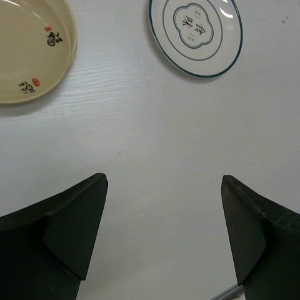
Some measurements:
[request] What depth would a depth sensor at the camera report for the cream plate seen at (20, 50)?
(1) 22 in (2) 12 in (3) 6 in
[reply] 2
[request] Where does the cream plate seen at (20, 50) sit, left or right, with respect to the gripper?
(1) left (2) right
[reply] 1
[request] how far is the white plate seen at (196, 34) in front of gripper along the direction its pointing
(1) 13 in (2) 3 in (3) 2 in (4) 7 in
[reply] 1
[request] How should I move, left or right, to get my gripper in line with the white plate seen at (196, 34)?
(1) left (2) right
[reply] 2
